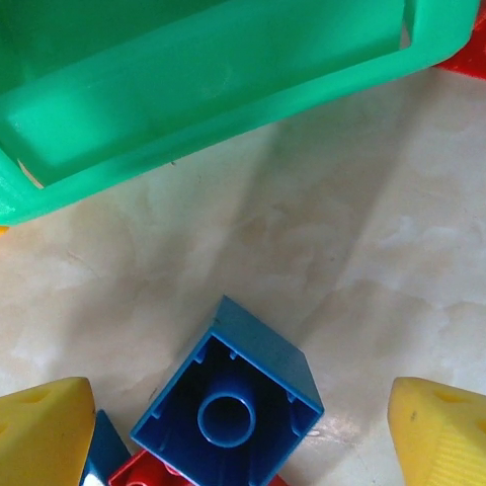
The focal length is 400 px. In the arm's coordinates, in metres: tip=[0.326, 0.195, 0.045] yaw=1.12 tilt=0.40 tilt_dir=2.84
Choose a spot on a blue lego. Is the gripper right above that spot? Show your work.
Blue lego: pixel (227, 419)
Spot straight below the gripper: (245, 378)
Error right in the image ≈ -0.005 m
Error up in the image ≈ -0.012 m
Image right, in the arm's axes = (cos(yaw), sin(yaw)) = (cos(1.12), sin(1.12)) = (0.436, 0.900)
Image up, in the arm's axes = (-sin(yaw), cos(yaw)) = (-0.900, 0.436)
Move = error right * image right + error up * image up = -0.005 * (0.436, 0.900) + (-0.012) * (-0.900, 0.436) = (0.009, -0.010) m
Goal = tip + move = (0.326, 0.195) + (0.009, -0.010) = (0.335, 0.185) m
Distance to move = sqrt(0.009^2 + (-0.010)^2) = 0.013 m
Lined up (within 0.02 m)? 0.013 < 0.02, so yes
